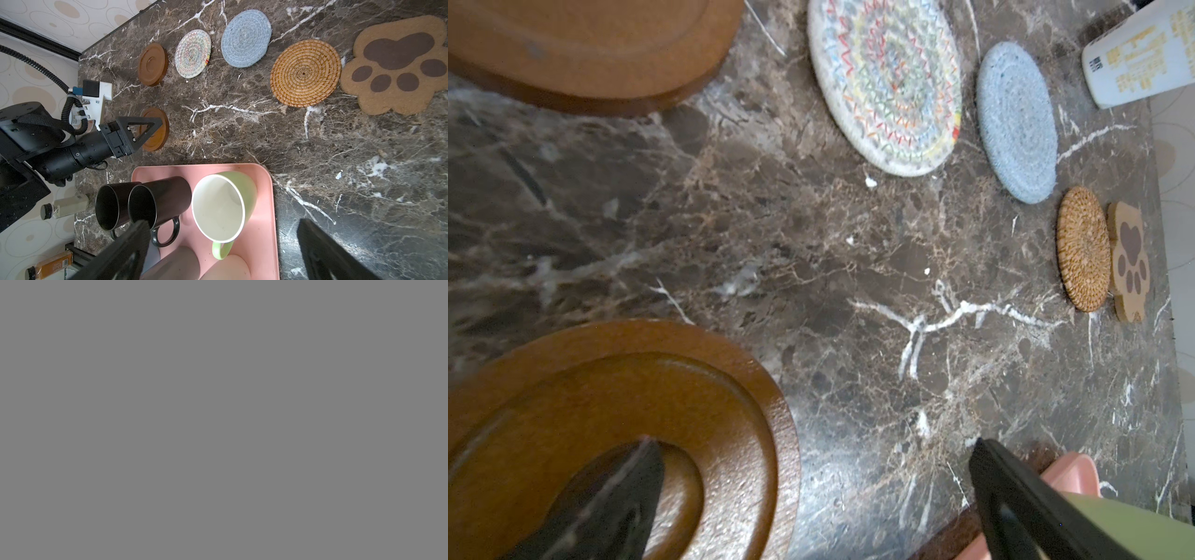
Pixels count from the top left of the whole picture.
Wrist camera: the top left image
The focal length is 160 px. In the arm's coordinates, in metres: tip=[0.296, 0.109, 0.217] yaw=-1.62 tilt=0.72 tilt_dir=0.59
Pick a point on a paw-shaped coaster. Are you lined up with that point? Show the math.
Paw-shaped coaster: pixel (392, 65)
Where the gripper would land if lowered vertically: (277, 179)
Offset right in the image ~ 0.158 m
Offset up in the image ~ 0.153 m
Image right, in the arm's axes = (cos(yaw), sin(yaw)) = (cos(-1.62), sin(-1.62)) = (-0.049, -0.999)
Image up, in the arm's axes = (-sin(yaw), cos(yaw)) = (0.999, -0.049)
Move = offset right * image right + offset up * image up = 0.158 * (-0.049, -0.999) + 0.153 * (0.999, -0.049) = (0.145, -0.165) m
Target = tip + move = (0.296, 0.109) + (0.145, -0.165) = (0.441, -0.056) m
Distance to move = sqrt(0.145**2 + (-0.165)**2) = 0.220 m
Lined up (within 0.02 m)? 0.220 >= 0.02, so no
